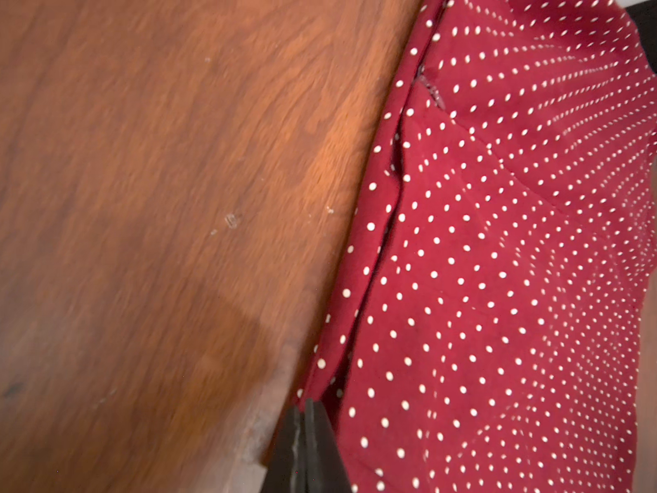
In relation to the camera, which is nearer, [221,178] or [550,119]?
[221,178]

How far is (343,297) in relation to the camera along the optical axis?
11.9 cm

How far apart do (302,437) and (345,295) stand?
2.09 inches

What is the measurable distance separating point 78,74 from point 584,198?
29.7cm

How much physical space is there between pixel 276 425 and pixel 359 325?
51 mm

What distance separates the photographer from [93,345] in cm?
7.9

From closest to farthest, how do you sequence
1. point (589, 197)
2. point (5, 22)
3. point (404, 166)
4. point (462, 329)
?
point (5, 22)
point (404, 166)
point (462, 329)
point (589, 197)

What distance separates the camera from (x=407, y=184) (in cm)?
13.3

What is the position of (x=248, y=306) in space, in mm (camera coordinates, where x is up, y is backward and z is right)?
(-22, -104, -31)

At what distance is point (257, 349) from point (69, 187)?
0.079 metres

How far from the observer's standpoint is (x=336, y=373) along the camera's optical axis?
0.382ft

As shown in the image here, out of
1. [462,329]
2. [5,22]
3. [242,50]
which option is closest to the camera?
[5,22]

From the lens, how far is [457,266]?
15.6cm

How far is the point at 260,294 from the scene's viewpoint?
0.107m

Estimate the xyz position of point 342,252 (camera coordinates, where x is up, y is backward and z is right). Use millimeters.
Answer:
(-3, -129, 6)

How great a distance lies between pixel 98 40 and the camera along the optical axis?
0.082 meters

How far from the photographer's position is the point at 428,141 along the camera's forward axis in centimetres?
14.8

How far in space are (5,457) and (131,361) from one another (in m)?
0.035

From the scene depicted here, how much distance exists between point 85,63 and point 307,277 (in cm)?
10.0

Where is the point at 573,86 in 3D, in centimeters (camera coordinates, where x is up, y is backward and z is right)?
(10.4, -20.7, 16.9)

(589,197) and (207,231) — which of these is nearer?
(207,231)

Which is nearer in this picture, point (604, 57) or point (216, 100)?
point (216, 100)

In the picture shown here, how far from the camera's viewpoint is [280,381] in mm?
110
